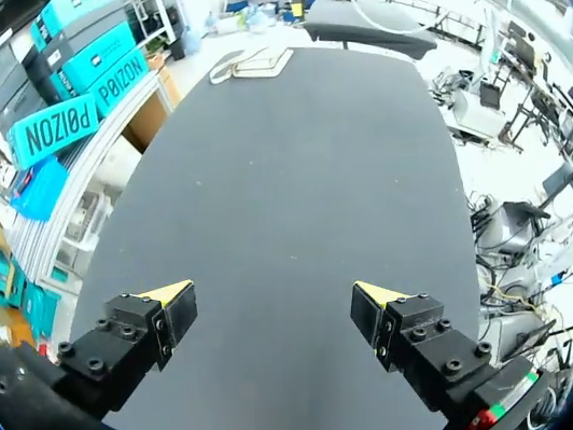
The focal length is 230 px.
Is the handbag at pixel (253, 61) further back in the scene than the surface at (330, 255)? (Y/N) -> Y.
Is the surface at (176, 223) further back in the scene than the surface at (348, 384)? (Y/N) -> Y.
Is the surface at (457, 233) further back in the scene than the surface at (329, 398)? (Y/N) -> Y.
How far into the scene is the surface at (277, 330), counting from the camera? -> ~10.5 inches.
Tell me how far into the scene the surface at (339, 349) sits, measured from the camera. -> ~9.8 inches.
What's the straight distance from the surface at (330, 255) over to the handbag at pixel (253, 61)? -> ~23.8 inches.
